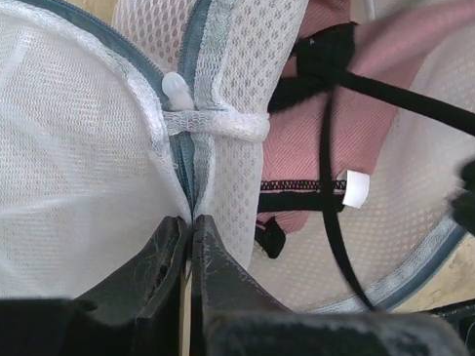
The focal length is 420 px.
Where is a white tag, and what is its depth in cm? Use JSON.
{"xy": [357, 188], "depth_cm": 22.3}
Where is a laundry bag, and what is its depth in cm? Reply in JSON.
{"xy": [16, 128], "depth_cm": 14.1}
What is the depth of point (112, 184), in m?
0.143
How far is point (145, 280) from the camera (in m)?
0.087
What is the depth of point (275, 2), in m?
0.131
